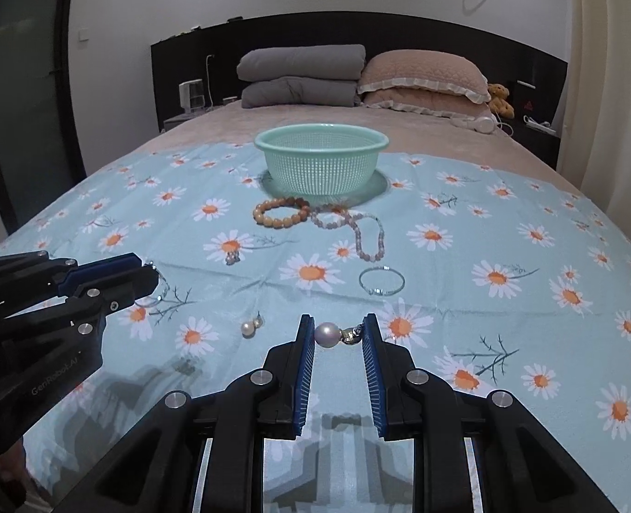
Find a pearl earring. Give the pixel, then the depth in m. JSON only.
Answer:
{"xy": [327, 335], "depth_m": 0.117}

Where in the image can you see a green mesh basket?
(323, 163)

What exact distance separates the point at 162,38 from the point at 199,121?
1.45m

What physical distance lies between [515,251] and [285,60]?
1336 millimetres

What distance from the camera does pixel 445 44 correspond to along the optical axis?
121.2 centimetres

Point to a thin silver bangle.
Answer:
(382, 281)

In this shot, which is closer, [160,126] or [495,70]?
[495,70]

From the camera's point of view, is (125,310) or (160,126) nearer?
(125,310)

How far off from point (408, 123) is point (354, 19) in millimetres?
984

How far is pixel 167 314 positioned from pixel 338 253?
19.0cm

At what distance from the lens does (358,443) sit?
15.3 centimetres

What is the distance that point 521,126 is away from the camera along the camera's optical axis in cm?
114.2

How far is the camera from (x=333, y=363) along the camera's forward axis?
206 millimetres

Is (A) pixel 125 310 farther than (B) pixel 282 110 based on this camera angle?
No

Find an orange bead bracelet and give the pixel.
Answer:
[282,212]

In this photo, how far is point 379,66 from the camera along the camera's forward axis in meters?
1.16

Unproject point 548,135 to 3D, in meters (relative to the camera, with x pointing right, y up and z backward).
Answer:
(1.302, 0.686, -1.088)

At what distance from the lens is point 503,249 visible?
1.003 feet

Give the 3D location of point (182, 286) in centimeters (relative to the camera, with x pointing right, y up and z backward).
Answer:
(-13.7, -3.1, -26.9)

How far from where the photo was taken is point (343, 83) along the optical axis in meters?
1.20

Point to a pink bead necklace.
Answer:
(358,230)

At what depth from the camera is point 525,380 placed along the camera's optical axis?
0.17 m
